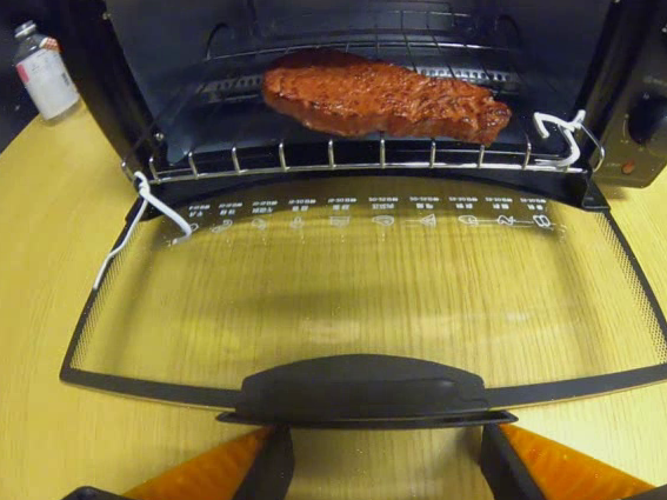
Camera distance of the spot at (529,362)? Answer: ~0.154 m
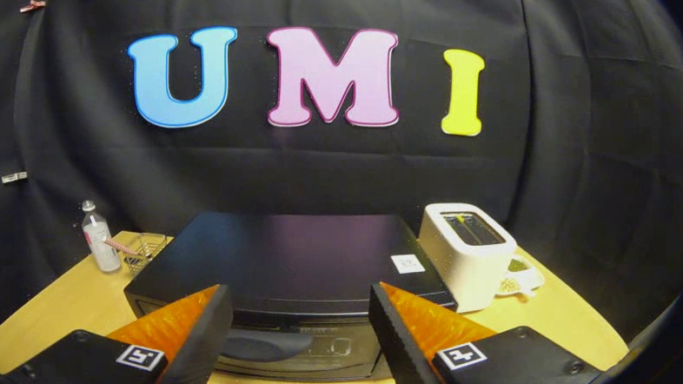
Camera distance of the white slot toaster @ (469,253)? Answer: ~0.390 m
